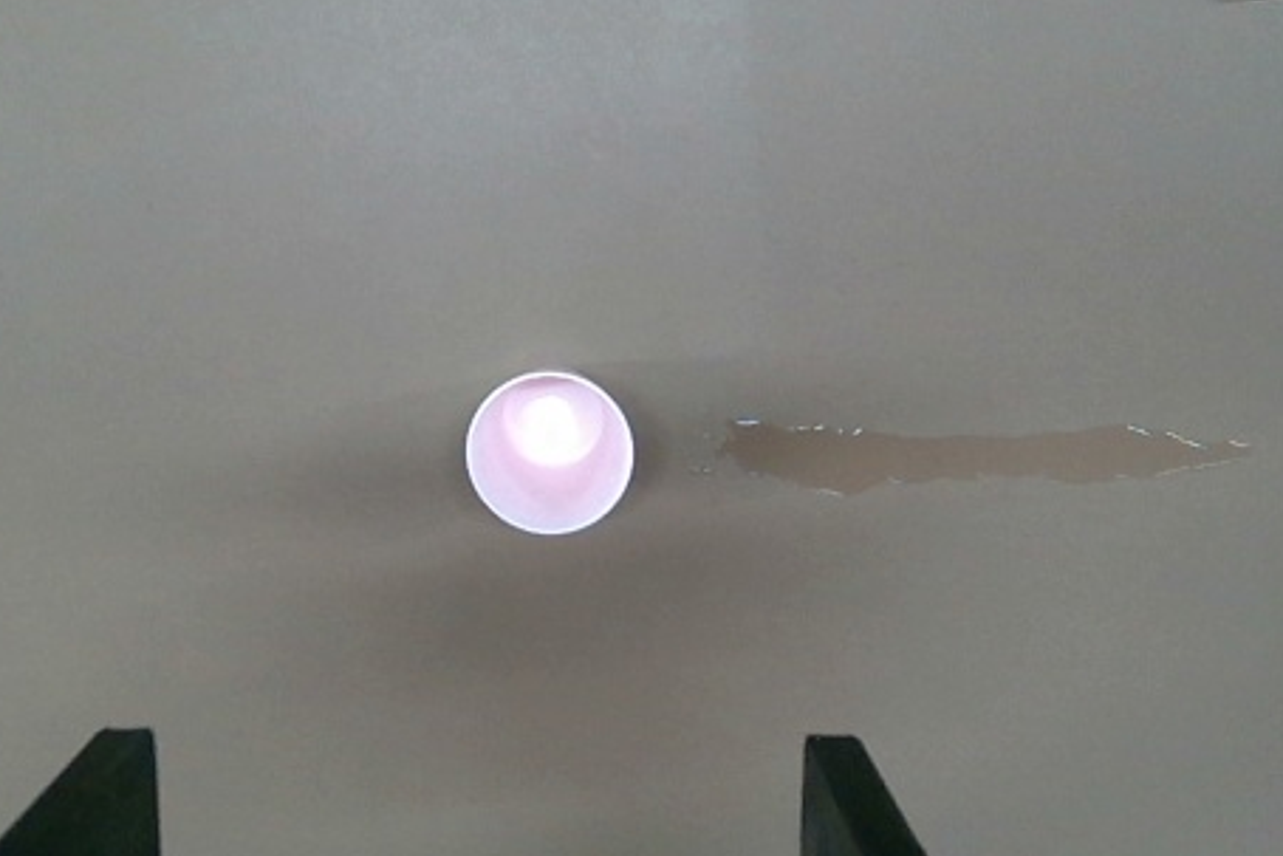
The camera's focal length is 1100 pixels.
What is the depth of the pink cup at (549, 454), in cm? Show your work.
Actual span ≈ 8.7 cm
Edges: (549, 374), (549, 535)
Apparent span = 535 − 374 = 161 px
Distance from the camera = focal length × actual span ÷ apparent span = 1100 × 8.7 ÷ 161 = 59.4 cm
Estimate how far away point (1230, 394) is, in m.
0.580
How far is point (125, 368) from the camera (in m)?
0.583
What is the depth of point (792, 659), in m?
0.602
